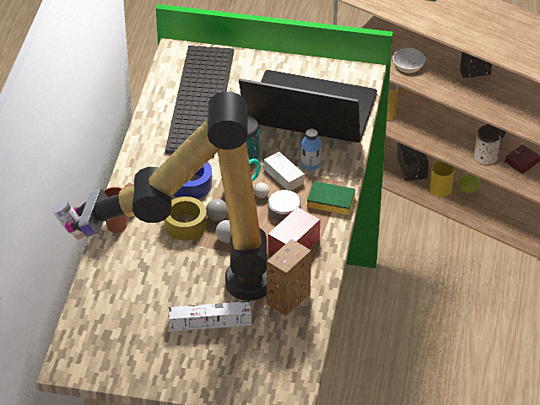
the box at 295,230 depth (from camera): 4.1 meters
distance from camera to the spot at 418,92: 5.1 meters
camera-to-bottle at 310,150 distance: 4.3 meters
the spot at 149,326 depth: 3.9 meters
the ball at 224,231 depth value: 4.1 meters
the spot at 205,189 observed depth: 4.2 meters
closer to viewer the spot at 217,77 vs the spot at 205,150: the spot at 205,150
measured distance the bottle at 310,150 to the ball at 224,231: 0.3 meters
